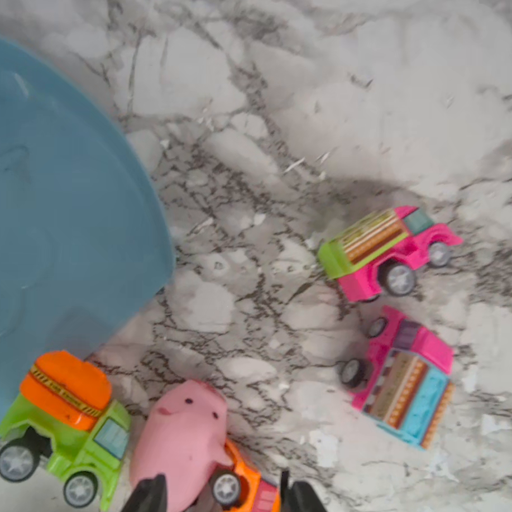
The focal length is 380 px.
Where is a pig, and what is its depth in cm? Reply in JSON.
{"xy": [179, 451], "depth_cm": 13.7}
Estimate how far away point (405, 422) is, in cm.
14.4
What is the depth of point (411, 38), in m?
0.193
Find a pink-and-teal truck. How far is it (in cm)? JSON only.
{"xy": [373, 258], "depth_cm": 15.4}
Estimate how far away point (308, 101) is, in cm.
18.1
